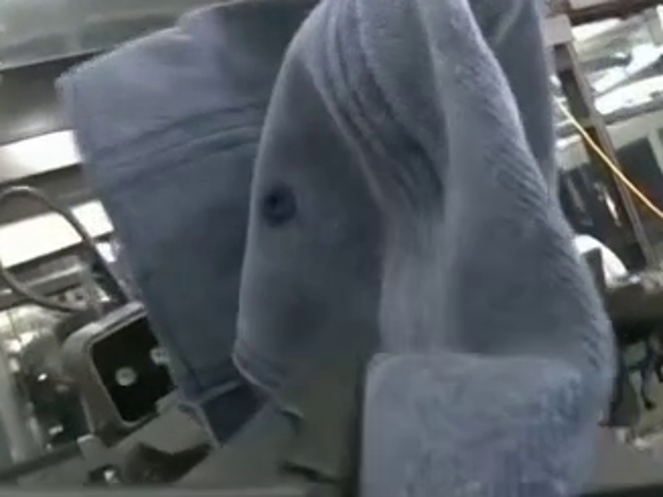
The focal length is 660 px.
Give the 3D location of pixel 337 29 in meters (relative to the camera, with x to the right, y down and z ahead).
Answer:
(0.001, -0.036, 0.108)

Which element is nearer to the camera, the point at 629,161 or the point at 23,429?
the point at 23,429

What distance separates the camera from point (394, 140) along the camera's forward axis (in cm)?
10.4

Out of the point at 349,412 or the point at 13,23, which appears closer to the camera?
the point at 349,412

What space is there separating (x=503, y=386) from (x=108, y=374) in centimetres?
25.0

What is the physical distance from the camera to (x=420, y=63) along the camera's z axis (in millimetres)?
97

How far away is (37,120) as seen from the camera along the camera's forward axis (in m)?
3.516

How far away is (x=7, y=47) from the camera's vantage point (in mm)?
3352

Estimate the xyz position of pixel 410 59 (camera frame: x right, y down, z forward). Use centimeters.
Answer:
(1.2, -2.9, 9.8)

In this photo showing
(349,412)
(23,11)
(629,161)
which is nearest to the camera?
(349,412)

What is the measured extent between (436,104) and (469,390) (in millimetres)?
42

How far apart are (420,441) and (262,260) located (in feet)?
0.244

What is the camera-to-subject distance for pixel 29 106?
11.532ft

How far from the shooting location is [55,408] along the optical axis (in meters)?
3.422

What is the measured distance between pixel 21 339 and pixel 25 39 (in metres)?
1.561

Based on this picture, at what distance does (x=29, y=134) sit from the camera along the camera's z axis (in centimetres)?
349.6

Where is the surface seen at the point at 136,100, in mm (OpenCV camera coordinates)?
(-54, -41, 180)

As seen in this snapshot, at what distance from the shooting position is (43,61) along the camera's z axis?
3.570m

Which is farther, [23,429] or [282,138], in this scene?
[23,429]

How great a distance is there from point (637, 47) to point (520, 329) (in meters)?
5.351

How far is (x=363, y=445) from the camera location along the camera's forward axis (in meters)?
0.073

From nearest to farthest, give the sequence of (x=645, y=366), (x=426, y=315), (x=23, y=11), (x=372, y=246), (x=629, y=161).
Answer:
(x=426, y=315), (x=372, y=246), (x=23, y=11), (x=645, y=366), (x=629, y=161)

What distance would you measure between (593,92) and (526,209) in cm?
498.3
